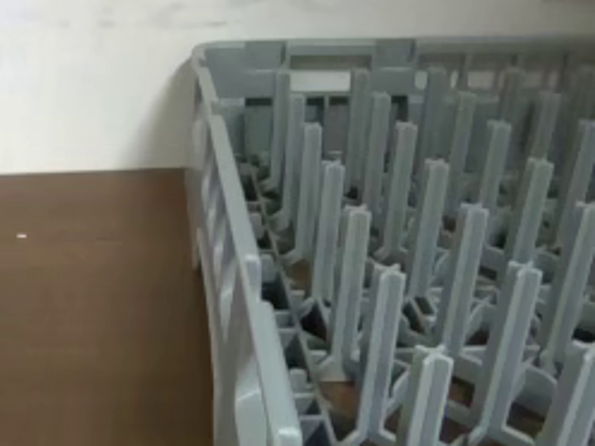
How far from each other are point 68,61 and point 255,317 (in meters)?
0.383

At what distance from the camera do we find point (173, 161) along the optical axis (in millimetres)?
620

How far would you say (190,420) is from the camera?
36.0cm

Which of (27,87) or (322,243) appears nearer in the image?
(322,243)

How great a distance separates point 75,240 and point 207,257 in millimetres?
154

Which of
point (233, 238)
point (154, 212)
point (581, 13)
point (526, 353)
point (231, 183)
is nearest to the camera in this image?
point (233, 238)

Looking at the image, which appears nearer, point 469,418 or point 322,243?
point 469,418

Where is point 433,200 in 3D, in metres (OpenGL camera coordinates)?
(0.068, 0.011, -0.422)

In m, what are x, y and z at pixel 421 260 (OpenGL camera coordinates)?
(0.064, -0.020, -0.434)

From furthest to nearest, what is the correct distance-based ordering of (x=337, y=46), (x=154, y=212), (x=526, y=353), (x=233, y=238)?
(x=337, y=46), (x=154, y=212), (x=526, y=353), (x=233, y=238)

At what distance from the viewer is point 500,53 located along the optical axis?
1.984 ft

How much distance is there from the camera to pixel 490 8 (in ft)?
2.045

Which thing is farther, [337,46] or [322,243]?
[337,46]

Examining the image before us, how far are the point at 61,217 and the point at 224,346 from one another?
27.6 cm

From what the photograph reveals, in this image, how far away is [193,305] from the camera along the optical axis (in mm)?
448

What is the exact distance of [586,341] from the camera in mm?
433

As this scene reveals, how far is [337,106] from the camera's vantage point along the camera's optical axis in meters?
0.603

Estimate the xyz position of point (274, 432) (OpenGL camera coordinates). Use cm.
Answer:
(-0.6, -5.5, -20.4)

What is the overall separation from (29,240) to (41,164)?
112 millimetres

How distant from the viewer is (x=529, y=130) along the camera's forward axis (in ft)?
2.054

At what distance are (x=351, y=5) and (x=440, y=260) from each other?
230mm

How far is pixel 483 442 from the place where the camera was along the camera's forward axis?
0.353 metres

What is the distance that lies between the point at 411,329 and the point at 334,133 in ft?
0.735
